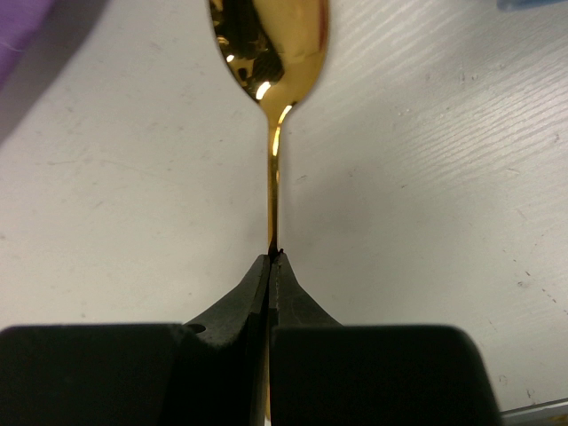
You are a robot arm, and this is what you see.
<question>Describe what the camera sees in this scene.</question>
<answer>A shiny gold spoon lies on a pale, scuffed surface, with its handle running down between two black gripper fingers. Part of a purple item shows at the upper left, and a bit of something blue shows at the upper right.</answer>
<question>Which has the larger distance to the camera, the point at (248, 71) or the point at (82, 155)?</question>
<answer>the point at (82, 155)</answer>
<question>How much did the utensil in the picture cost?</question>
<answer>The photo can't show what it cost, so I can't tell.</answer>
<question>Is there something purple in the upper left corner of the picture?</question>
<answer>Yes, there is.</answer>
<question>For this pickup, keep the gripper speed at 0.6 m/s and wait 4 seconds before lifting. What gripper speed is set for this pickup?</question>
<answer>0.6 m/s</answer>
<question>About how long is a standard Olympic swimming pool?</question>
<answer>50 metres</answer>
